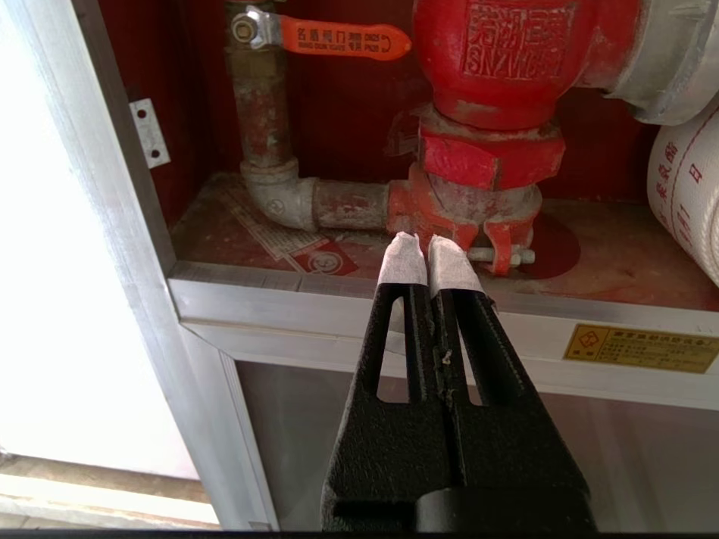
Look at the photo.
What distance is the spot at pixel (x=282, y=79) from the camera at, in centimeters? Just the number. 32.2
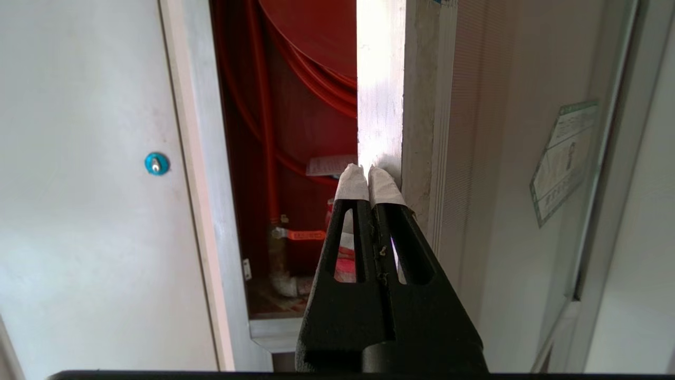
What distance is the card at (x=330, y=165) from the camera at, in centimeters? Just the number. 60.2
